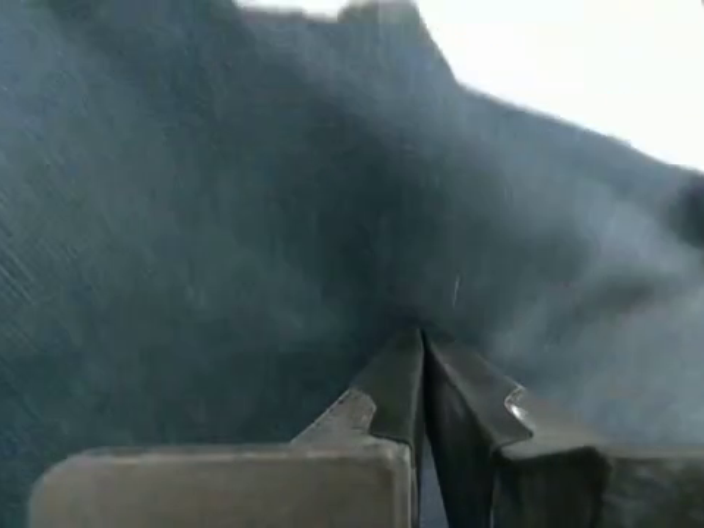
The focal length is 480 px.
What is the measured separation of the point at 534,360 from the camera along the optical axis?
5.46 inches

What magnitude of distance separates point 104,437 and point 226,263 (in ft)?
0.148

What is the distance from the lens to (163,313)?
0.361 feet

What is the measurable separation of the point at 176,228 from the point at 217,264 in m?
0.013

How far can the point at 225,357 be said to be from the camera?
0.365ft

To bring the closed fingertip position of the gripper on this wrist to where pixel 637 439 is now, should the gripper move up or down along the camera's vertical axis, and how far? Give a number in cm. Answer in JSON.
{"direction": "down", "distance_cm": 3.6}

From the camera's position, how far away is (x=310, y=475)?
0.117 ft

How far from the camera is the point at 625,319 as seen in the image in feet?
0.508

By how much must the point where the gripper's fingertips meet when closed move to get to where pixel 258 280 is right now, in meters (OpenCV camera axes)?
(-0.039, -0.016, 0.009)

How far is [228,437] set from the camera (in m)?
0.108

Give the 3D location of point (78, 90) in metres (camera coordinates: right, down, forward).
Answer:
(-0.063, -0.040, 0.112)

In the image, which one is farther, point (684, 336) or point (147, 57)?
point (684, 336)

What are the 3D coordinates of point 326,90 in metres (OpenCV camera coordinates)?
(-0.006, -0.045, 0.123)

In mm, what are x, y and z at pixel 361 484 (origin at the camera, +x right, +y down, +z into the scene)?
(1, 17, 36)

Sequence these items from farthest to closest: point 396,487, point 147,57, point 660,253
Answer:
point 660,253 → point 147,57 → point 396,487

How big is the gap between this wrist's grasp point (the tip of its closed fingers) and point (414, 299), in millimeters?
21

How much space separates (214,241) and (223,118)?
31mm

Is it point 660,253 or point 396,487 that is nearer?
point 396,487

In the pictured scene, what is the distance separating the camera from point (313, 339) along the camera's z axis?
11.9 cm

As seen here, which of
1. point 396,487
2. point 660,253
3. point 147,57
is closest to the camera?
point 396,487

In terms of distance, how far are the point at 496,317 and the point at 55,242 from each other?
0.111 metres

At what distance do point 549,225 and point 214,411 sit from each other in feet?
0.347

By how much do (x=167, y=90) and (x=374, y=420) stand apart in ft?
0.310

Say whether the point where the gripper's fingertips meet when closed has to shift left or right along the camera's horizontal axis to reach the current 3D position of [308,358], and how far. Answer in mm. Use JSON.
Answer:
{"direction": "left", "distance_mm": 26}

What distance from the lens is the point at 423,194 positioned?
0.128m

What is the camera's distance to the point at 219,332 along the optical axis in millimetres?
112
